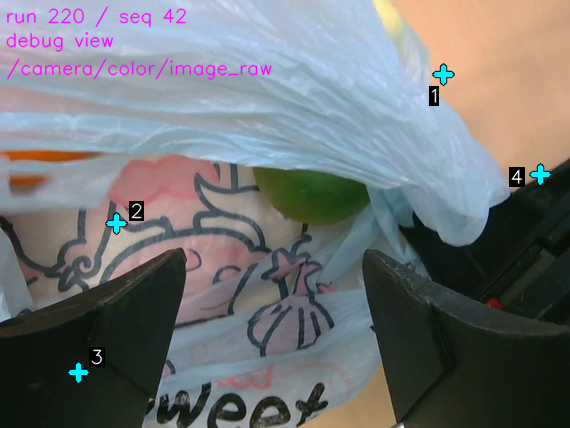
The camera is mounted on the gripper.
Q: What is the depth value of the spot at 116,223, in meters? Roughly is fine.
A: 0.20 meters.
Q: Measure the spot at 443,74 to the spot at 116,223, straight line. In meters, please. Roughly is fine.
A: 0.24 meters.
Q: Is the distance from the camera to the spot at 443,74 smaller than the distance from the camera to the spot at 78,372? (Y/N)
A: N.
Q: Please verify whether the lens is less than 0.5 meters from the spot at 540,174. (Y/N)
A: Y.
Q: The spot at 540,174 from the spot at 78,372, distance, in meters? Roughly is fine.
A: 0.31 meters.
